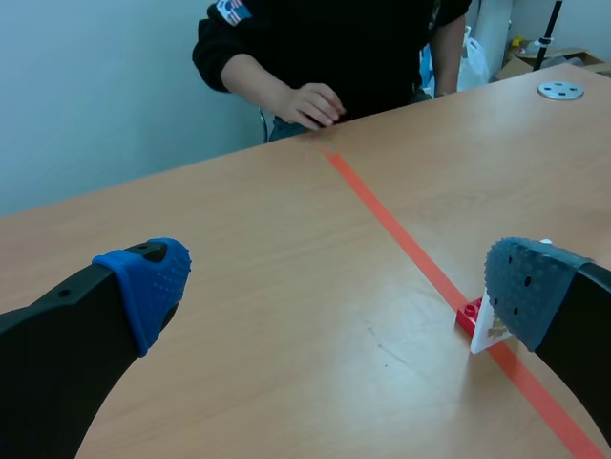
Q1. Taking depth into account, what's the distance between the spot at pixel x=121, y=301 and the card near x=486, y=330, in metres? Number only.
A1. 0.327

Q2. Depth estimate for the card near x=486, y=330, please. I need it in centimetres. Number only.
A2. 33.4

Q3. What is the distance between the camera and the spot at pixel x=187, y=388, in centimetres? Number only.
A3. 35.2

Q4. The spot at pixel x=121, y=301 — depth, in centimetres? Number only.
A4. 8.7

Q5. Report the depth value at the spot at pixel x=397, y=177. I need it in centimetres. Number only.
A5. 56.2

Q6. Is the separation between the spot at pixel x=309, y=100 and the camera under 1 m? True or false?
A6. True.

